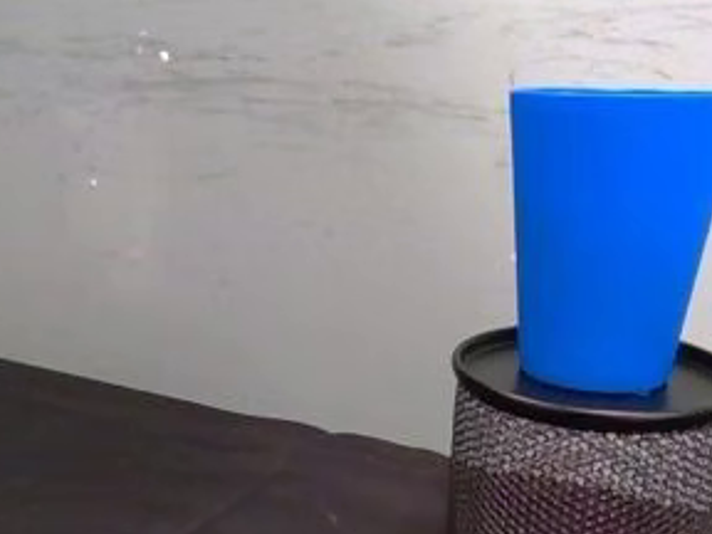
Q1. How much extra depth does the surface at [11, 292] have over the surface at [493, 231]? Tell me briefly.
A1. 24.1cm, approximately.

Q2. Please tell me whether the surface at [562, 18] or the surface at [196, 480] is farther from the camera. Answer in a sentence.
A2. The farther one is the surface at [562, 18].

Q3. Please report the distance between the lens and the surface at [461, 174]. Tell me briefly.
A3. Around 75.9cm.

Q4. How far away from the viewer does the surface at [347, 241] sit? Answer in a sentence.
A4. I'd say 81.2cm.

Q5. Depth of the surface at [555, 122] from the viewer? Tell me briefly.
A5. Around 26.5cm.

